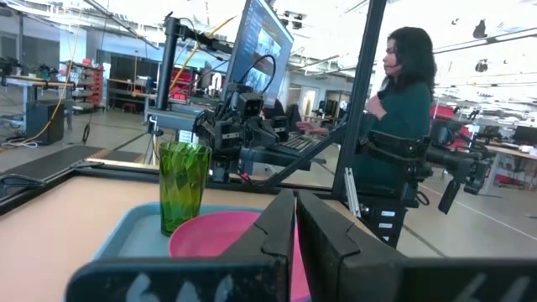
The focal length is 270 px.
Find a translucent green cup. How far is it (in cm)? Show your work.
Location: (185, 158)
Endpoints: (159, 188), (204, 188)
Apparent size = 204 - 159 = 45 px
True size ≈ 7.5 cm
Distance from the camera = focal length * true size / apparent size = 270 * 7.5 / 45 = 45.0 cm
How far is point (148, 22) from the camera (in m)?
4.94
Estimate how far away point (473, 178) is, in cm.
72.2
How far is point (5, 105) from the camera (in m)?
3.64
